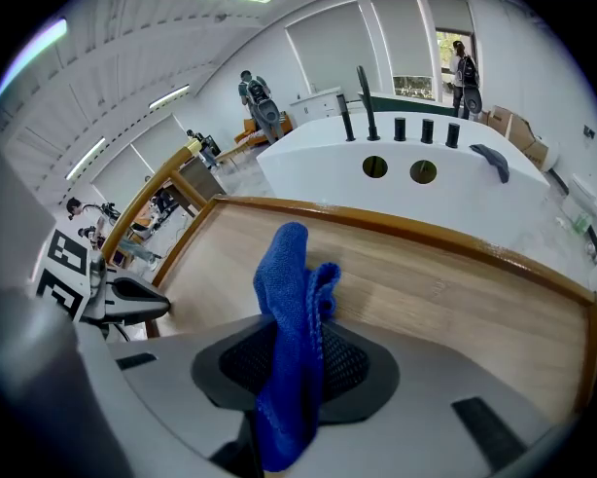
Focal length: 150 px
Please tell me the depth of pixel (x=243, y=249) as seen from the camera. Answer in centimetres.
18.3 centimetres
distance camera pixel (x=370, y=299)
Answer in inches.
3.9 inches
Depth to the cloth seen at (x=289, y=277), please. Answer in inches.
3.9 inches
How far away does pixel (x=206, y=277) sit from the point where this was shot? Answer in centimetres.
18.3 centimetres
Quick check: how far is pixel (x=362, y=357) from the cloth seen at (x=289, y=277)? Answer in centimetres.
6.5 centimetres
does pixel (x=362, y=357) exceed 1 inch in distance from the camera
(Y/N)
Y
